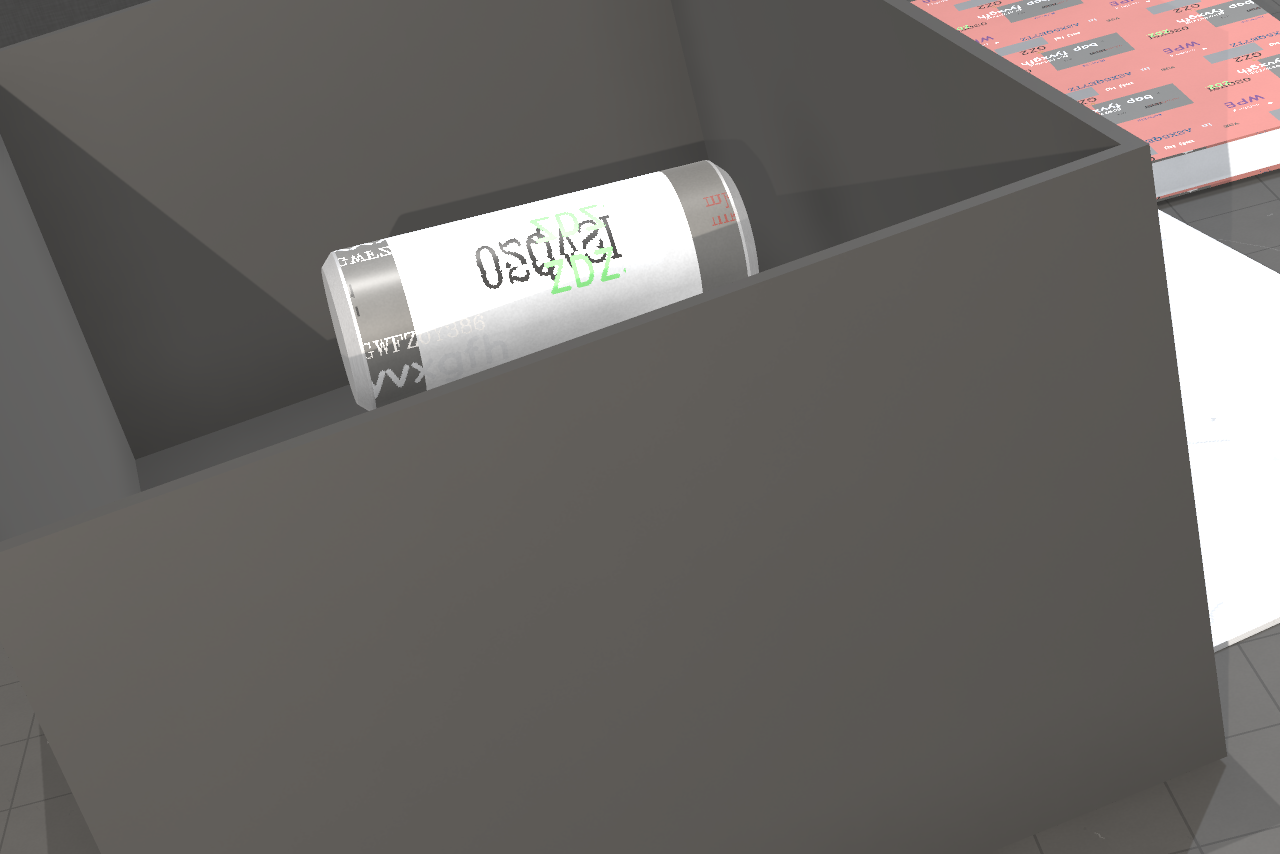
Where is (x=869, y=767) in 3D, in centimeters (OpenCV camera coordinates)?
(5.5, 8.1, 49.8)

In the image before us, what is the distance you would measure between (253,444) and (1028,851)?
15.25 inches

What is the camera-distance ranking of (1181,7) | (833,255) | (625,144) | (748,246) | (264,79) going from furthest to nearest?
1. (1181,7)
2. (625,144)
3. (264,79)
4. (748,246)
5. (833,255)

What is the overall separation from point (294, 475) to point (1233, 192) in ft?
1.61

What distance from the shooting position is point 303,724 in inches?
17.66

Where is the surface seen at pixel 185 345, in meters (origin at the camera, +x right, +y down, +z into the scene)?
(-0.174, -0.031, 0.804)

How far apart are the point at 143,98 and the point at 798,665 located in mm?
394

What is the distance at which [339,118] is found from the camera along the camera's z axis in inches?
30.87

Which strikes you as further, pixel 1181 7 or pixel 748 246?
pixel 1181 7

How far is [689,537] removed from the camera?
17.99 inches

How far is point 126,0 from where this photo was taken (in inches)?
163.95

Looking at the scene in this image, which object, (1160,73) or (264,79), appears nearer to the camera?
(264,79)

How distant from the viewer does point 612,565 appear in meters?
0.45

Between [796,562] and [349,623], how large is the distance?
0.329 ft

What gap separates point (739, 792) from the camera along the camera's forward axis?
1.608ft

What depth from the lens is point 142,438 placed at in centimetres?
81.4

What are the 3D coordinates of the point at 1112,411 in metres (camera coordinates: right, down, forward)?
(0.107, -0.004, 0.476)

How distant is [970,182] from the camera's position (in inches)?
21.72

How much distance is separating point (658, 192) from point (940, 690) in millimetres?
230

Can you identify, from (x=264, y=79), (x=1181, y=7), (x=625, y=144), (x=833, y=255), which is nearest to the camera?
(x=833, y=255)

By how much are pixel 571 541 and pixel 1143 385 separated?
0.14m

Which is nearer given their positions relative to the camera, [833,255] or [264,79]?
[833,255]

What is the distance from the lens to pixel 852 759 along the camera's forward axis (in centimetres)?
49.6
